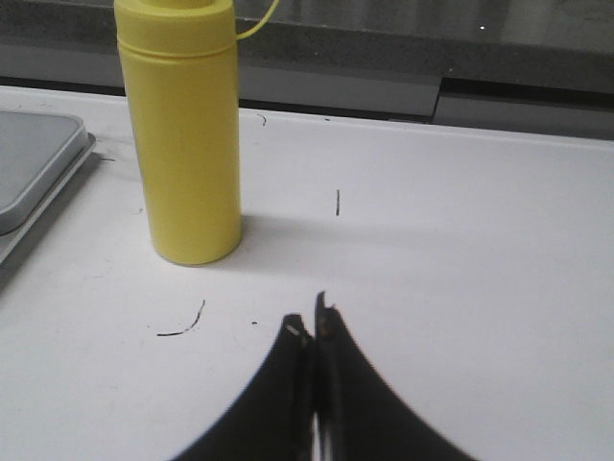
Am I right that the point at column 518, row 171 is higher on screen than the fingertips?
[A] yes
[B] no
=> [A] yes
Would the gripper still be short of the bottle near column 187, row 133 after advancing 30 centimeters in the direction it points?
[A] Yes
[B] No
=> [B] No
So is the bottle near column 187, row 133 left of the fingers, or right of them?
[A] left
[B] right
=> [A] left
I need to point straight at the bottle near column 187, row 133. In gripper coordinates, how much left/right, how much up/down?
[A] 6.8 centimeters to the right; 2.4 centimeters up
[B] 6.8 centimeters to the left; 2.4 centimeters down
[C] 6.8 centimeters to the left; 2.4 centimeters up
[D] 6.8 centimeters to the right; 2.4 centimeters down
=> [C] 6.8 centimeters to the left; 2.4 centimeters up
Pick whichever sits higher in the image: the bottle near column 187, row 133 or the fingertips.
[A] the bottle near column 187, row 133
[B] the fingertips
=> [A] the bottle near column 187, row 133
